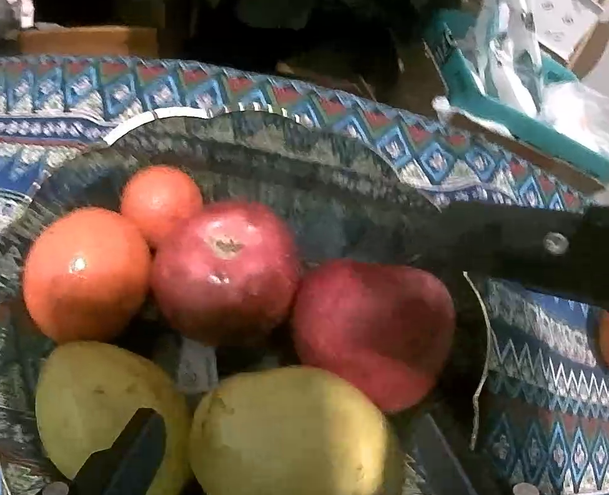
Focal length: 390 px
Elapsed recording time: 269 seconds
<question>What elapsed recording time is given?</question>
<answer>269 seconds</answer>
<question>Depth reading at the red apple @ (227, 270)?</question>
<answer>Roughly 149 millimeters from the viewpoint.</answer>
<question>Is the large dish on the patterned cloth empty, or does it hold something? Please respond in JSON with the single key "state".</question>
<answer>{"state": "holds something"}</answer>
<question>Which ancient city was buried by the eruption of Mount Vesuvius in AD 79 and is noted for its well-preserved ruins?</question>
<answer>Pompeii</answer>
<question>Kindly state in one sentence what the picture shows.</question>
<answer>The picture shows an assortment of fruit in a dark dish on a patterned cloth, viewed from a camera on a gripper.</answer>
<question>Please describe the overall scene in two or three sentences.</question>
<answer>A dark dish holding orange, red and yellow-green fruits rests on a cloth with a colourful geometric pattern. Dark parts of what appears to be a gripper extend into the view from the right and the bottom. In the upper right corner, a teal container holds clear plastic items.</answer>
<question>camera-to-point at (277, 142) minus camera-to-point at (383, 417)?</question>
<answer>That's about 110 millimeters.</answer>
